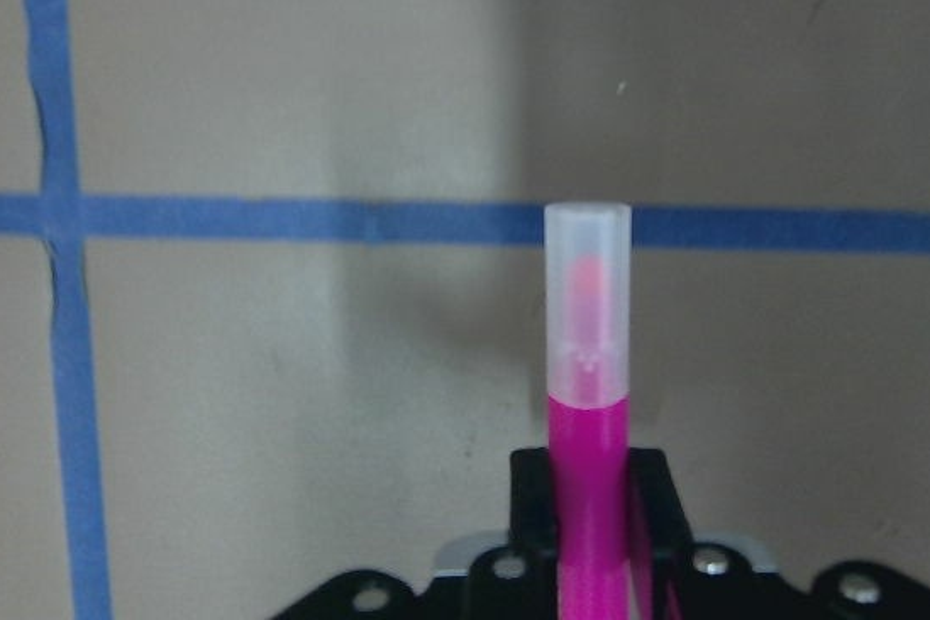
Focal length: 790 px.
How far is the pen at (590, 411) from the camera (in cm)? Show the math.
Real span ≈ 1.5 cm
Endpoints: (549, 411), (627, 411)
Apparent span = 627 - 549 = 78 px
Depth = focal length × real span / apparent span = 790 × 1.5 / 78 = 15.2 cm
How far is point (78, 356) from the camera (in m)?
0.190
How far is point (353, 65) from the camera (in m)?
0.179
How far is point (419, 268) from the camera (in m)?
0.186
